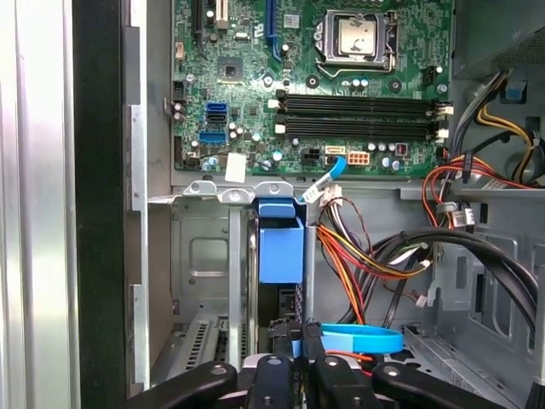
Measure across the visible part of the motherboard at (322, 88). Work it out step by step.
True size: about 24.6 cm
Opposite edges: (172, 88), (448, 88)
Apparent size = 448 - 172 = 276 px
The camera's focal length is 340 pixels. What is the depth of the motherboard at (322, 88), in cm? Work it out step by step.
Distance from the camera = focal length * true size / apparent size = 340 * 24.6 / 276 = 30.3 cm
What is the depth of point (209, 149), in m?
0.292
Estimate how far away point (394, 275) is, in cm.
24.9
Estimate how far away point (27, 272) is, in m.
0.306
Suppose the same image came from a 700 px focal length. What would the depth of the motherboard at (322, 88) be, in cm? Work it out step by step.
Distance from the camera = focal length * true size / apparent size = 700 * 24.6 / 276 = 62.4 cm
